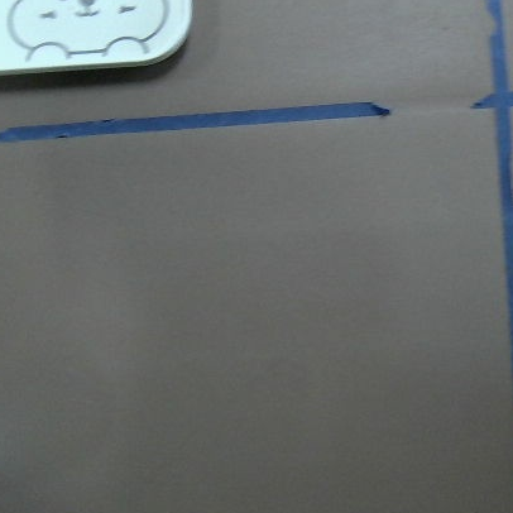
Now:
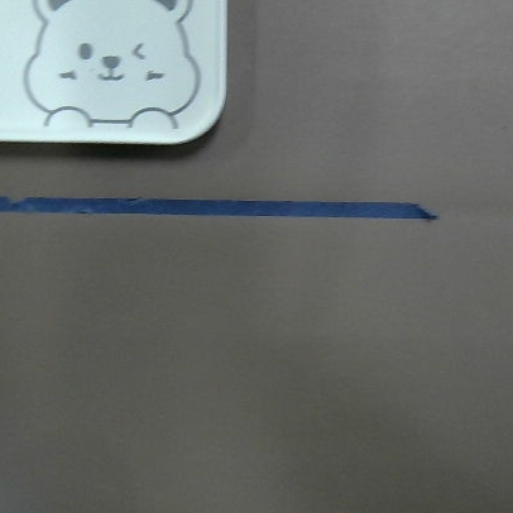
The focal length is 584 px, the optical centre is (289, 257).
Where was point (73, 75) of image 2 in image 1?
[53, 14]
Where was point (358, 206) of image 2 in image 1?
[317, 109]
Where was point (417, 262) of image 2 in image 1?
[377, 154]
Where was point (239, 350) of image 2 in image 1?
[214, 252]
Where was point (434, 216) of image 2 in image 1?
[387, 112]
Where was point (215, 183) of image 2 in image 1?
[184, 100]
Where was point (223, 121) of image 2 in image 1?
[190, 45]
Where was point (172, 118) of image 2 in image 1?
[143, 44]
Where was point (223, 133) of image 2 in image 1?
[190, 55]
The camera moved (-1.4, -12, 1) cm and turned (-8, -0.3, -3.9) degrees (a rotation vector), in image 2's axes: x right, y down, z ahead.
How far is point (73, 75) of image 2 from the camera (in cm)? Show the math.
Match in image 1: (53, 14)
Lens distortion: small
Without the rotation = (53, 14) rotated by (8, 0.3, 3.9) degrees = (60, -105)
Shift in y = -105 - 75 = -180 px
Pixels from centre = -105 - 257 = -362 px
Depth = (focal length * move down - pixels from centre * move ahead) / shift = (584 * (-12) - (-362) * 1) / (-180) = (-7008 - (-362)) / (-180) = -6646 / (-180) = 36.9 cm
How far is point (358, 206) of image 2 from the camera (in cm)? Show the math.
Match in image 1: (317, 109)
Lens distortion: small
Without the rotation = (317, 109) rotated by (8, 0.3, 3.9) degrees = (335, 21)
Shift in y = 21 - 206 = -185 px
Pixels from centre = 21 - 257 = -236 px
Depth = (focal length * move down - pixels from centre * move ahead) / shift = (584 * (-12) - (-236) * 1) / (-185) = (-7008 - (-236)) / (-185) = -6772 / (-185) = 36.6 cm
